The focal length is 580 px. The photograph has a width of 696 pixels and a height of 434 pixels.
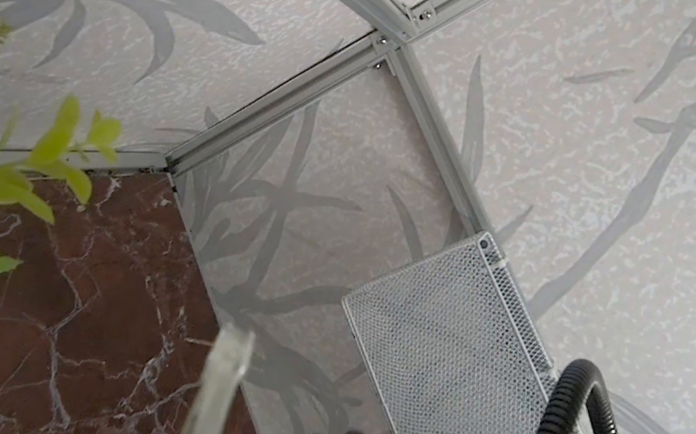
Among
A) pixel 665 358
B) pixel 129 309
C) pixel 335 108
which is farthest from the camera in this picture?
pixel 335 108

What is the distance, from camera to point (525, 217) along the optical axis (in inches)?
29.01

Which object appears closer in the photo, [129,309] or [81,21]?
[81,21]

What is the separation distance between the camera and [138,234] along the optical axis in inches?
28.03

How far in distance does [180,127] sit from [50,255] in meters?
0.26

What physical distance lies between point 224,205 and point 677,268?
597mm

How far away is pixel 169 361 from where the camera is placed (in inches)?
27.14

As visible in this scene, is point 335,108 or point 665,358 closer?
point 665,358

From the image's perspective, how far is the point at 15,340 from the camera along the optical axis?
0.52 metres

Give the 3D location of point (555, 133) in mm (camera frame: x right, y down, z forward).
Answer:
(254, -100, 715)

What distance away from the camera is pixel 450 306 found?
0.75 meters

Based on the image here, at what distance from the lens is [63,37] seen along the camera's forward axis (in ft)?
1.49

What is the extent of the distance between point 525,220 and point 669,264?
6.36 inches

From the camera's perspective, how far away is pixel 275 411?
87.1 cm

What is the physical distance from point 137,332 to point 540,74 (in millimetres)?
557

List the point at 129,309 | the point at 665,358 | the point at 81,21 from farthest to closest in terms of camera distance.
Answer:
the point at 665,358 → the point at 129,309 → the point at 81,21

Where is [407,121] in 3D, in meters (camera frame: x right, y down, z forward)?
(0.078, -0.123, 0.772)

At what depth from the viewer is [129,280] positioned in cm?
67.4

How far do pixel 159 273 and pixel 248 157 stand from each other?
214mm

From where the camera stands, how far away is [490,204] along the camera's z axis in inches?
29.48

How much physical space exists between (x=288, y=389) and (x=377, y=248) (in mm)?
236

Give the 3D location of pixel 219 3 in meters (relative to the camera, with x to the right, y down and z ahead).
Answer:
(-0.121, -0.188, 0.514)

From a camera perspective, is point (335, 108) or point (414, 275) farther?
point (335, 108)
